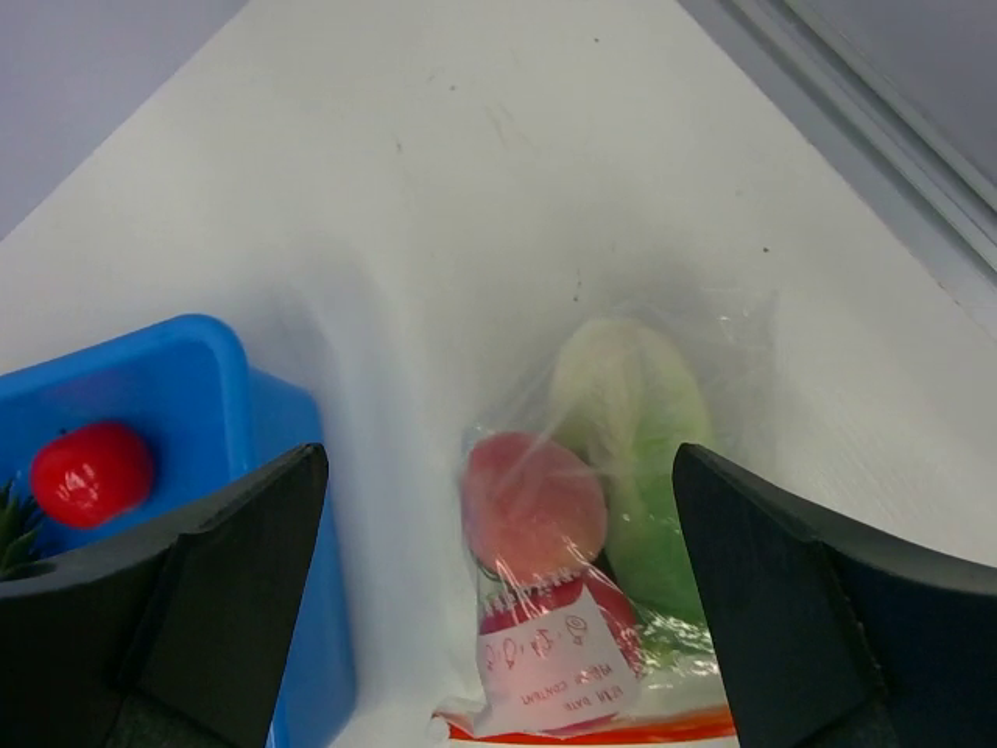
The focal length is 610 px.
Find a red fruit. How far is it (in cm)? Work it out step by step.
Position in the image: (95, 474)
Edges: (72, 433), (114, 517)
Size in the image = √((114 - 72)² + (517 - 433)²) = 94 px
Actual size ≈ 7.0 cm
Distance from the camera = focal length × actual size / size in the image = 610 × 7.0 / 94 = 45.4 cm
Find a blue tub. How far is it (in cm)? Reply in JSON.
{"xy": [164, 396], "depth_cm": 44.8}
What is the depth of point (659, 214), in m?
0.412
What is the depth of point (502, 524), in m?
0.287
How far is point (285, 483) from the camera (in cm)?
12.2
